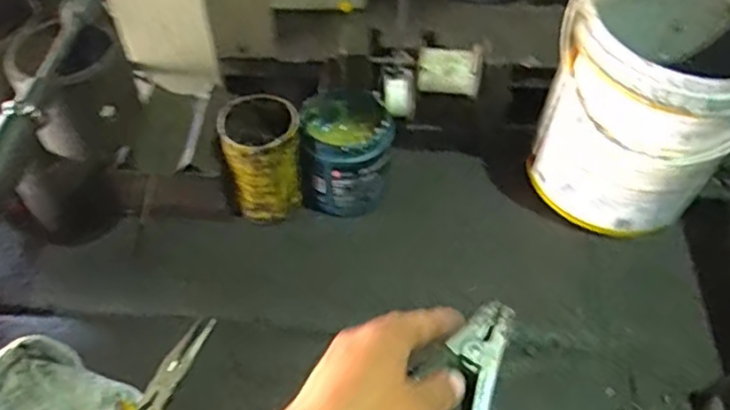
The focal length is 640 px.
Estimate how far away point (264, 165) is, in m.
0.614
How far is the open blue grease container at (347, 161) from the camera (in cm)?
66.0
